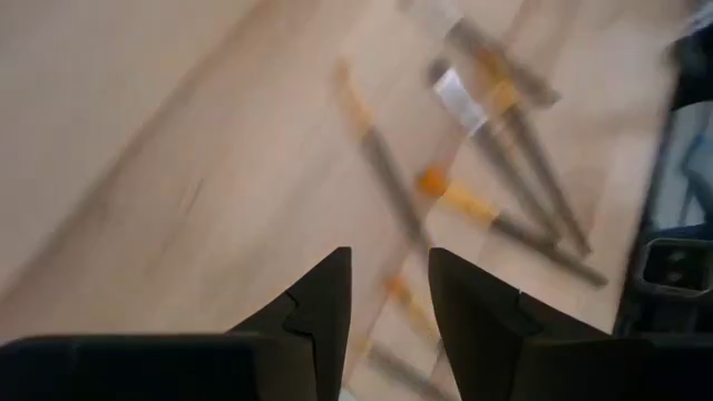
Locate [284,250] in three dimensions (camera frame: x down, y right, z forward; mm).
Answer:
(21, -35, 167)

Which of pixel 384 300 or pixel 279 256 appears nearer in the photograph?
pixel 279 256

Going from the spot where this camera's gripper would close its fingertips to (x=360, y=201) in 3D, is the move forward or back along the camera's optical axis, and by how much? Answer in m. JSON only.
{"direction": "forward", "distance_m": 0.078}

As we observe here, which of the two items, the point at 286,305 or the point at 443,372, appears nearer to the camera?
the point at 286,305

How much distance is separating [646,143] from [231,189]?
1.218 ft

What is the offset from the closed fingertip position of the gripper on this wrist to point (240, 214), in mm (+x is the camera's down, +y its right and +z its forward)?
(-14, -63, 50)

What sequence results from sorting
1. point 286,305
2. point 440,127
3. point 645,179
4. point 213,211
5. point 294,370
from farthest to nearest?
point 645,179 > point 440,127 > point 213,211 > point 286,305 > point 294,370

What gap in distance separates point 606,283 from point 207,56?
0.318 metres

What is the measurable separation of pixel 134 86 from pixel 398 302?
0.158 meters

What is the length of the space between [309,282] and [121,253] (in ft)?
0.323

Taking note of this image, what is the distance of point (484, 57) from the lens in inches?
9.44

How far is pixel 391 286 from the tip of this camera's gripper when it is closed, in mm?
86

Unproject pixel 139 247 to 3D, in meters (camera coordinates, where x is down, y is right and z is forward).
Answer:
(0.017, -0.086, 0.141)

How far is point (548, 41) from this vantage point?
0.275m

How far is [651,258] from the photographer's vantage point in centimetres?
28.4

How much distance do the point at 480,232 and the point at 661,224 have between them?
21.4cm

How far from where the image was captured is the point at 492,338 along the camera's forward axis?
66 millimetres

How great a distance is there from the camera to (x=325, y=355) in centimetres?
6.9

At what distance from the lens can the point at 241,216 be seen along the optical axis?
0.160m

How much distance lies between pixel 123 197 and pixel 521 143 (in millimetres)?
236

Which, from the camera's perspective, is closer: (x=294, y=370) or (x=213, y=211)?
(x=294, y=370)

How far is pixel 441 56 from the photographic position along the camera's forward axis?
0.222m

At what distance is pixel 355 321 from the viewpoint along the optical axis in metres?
0.181

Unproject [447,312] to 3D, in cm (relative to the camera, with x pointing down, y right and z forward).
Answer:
(2.7, 2.2, 8.9)

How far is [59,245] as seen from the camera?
5.09 inches

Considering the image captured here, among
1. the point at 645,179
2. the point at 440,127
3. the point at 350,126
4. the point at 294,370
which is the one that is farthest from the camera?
the point at 645,179

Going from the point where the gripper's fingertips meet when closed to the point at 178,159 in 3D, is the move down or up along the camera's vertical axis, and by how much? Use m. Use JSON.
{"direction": "up", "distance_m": 0.037}
